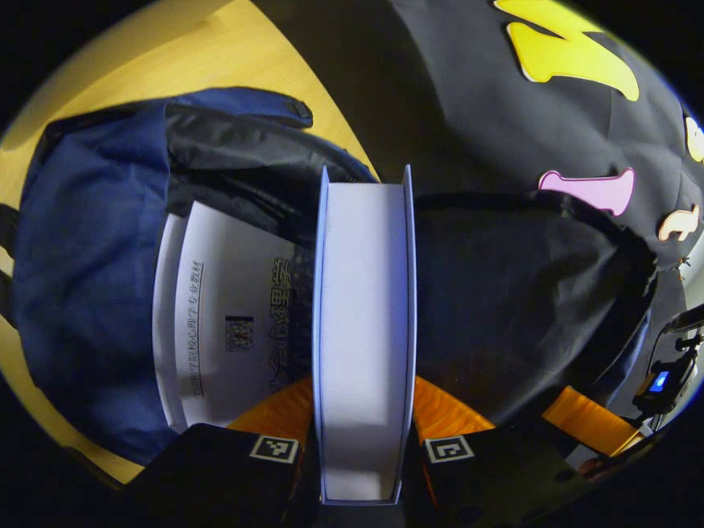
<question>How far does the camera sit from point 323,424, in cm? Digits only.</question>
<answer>9.1</answer>
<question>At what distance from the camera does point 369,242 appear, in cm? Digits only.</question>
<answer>11.7</answer>
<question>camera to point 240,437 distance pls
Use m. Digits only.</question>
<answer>0.061</answer>
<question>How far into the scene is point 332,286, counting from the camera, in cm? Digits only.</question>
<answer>11.1</answer>
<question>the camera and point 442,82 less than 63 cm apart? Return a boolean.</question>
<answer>true</answer>
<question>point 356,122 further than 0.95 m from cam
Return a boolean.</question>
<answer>false</answer>
